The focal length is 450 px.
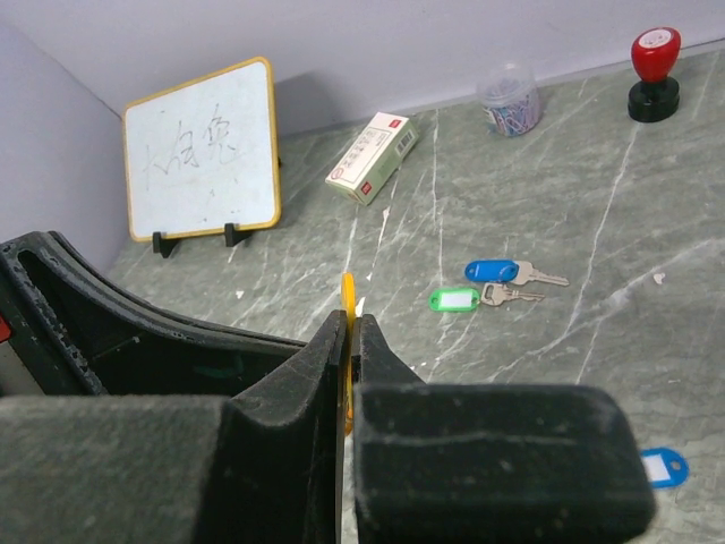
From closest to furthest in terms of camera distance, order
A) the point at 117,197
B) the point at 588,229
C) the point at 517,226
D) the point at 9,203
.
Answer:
the point at 588,229
the point at 517,226
the point at 9,203
the point at 117,197

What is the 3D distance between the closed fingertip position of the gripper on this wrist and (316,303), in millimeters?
342

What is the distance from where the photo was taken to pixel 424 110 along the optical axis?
1.950ft

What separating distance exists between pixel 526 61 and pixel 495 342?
0.35 metres

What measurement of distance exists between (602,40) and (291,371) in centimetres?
54.0

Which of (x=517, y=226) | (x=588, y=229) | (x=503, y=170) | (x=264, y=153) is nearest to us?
(x=588, y=229)

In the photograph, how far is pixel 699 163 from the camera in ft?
1.23

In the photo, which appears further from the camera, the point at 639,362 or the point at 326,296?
the point at 326,296

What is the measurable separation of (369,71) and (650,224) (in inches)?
15.47

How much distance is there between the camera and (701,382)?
29.4 cm

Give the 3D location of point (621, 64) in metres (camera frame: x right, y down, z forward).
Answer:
(0.268, -0.219, 0.472)

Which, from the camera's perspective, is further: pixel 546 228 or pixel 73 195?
pixel 73 195

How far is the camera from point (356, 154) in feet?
1.75

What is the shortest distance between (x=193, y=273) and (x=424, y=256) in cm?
34.5

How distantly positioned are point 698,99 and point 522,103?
0.15 m

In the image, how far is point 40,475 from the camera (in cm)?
3.0

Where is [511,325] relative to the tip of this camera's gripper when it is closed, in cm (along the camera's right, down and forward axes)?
(12.1, 3.1, 22.4)

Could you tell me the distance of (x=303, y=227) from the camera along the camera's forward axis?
0.56 metres

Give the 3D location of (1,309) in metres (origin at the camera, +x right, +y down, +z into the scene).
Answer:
(-0.094, 0.010, 0.113)

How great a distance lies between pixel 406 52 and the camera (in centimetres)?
55.0

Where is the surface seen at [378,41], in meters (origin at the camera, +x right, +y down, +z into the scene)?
(0.010, -0.280, 0.546)

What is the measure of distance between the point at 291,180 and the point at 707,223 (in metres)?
0.48

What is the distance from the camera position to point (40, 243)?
12.0 cm

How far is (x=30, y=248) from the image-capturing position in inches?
4.64

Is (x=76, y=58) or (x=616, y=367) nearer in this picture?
(x=616, y=367)

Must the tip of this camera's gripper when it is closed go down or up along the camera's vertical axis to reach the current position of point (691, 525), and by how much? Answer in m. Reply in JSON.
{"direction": "down", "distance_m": 0.134}

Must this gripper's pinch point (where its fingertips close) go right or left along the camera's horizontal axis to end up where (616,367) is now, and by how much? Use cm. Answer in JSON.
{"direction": "right", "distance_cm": 18.1}
